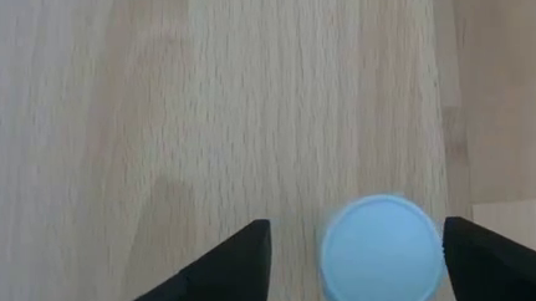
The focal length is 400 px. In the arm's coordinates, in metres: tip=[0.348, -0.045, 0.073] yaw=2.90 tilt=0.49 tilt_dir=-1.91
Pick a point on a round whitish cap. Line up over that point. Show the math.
Round whitish cap: pixel (382, 256)
Where the gripper would land: (364, 236)
Gap right in the image ≈ 0.000 m
Gap up in the image ≈ -0.003 m
Image right, in the arm's axes = (cos(yaw), sin(yaw)) = (cos(2.90), sin(2.90)) = (-0.971, 0.239)
Image up, in the arm's axes = (-sin(yaw), cos(yaw)) = (-0.239, -0.971)
Move = gap right × image right + gap up × image up = 0.000 × (-0.971, 0.239) + (-0.003) × (-0.239, -0.971) = (0.001, 0.003) m
New position = tip + move = (0.348, -0.045) + (0.001, 0.003) = (0.349, -0.042) m
Length of the move = √(0.001² + 0.003²) = 0.003 m
Lined up before moving (within 0.02 m)? 0.003 < 0.02, so yes
